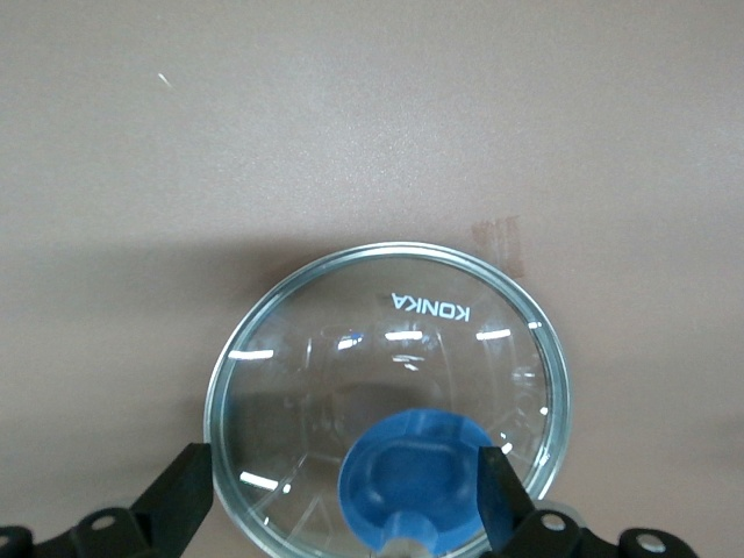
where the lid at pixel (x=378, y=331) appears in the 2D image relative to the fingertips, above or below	Above.
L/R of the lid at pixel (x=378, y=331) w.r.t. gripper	Right.
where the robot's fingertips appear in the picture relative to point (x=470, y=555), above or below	Above.
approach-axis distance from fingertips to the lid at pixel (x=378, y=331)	5.0 centimeters.
